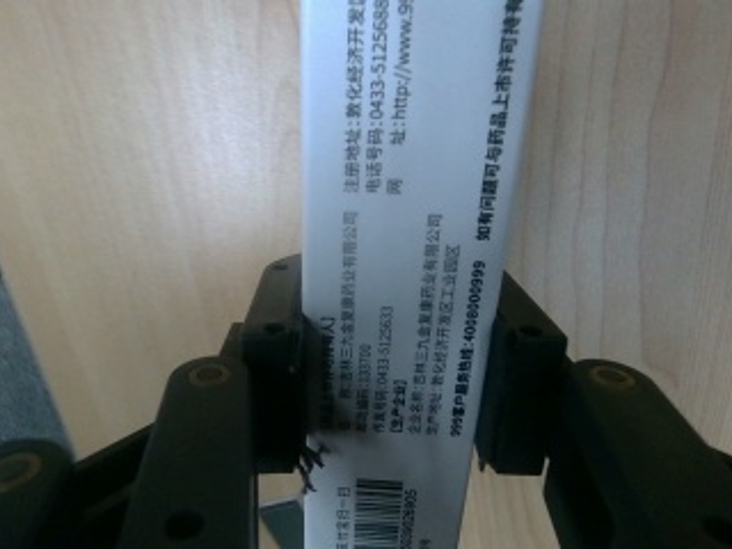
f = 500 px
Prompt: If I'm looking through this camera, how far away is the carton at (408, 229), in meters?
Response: 0.073 m.

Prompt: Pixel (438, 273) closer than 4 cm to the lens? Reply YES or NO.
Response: NO.

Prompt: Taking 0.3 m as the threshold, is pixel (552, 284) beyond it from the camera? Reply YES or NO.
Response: NO.

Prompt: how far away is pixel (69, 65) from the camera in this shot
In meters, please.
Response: 0.158 m.

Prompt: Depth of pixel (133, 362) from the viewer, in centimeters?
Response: 20.2 cm.

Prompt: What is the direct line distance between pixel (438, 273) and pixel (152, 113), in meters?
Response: 0.132 m.

